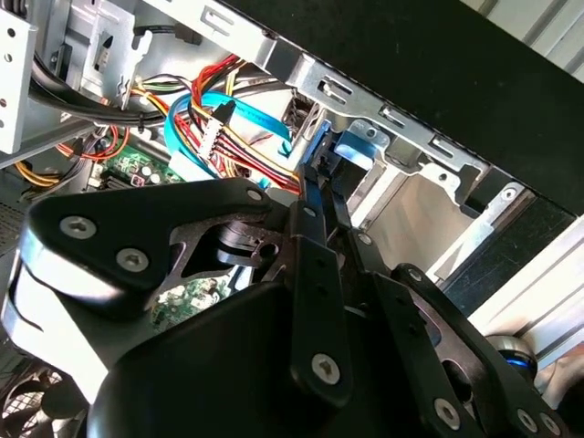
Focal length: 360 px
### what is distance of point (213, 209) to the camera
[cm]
about 9.7 cm

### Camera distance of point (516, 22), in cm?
about 25.6 cm

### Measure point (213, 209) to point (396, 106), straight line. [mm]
about 73 mm

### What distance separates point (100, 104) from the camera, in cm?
about 24.4 cm

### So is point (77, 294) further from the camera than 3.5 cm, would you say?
yep

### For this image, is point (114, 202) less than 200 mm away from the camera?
yep

